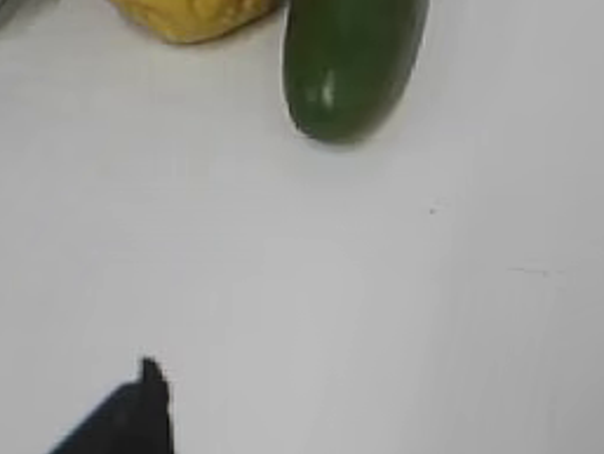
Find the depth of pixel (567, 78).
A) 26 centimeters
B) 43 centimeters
B)
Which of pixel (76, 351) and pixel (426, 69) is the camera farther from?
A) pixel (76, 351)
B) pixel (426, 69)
B)
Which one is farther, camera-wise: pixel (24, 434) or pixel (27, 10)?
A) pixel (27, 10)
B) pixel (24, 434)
A)
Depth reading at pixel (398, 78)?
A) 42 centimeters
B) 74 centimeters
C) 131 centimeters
A)
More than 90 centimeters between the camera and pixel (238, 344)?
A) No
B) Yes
A)
